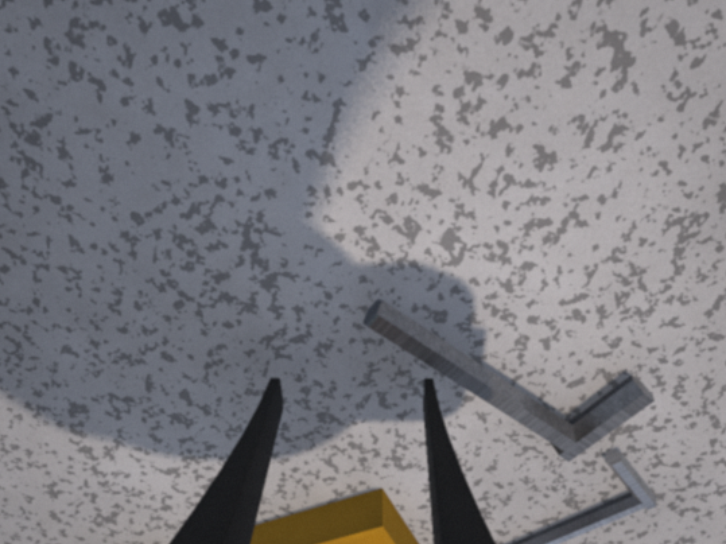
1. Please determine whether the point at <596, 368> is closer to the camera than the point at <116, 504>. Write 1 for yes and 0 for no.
1
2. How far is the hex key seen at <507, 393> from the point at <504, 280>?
Approximately 3.1 cm.
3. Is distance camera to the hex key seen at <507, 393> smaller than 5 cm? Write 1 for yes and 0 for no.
0
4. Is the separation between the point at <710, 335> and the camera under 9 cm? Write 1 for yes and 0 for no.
0
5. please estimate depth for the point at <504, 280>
Approximately 11.9 cm.
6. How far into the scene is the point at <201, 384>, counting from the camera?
Approximately 13.7 cm.
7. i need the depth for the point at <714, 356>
Approximately 12.8 cm.
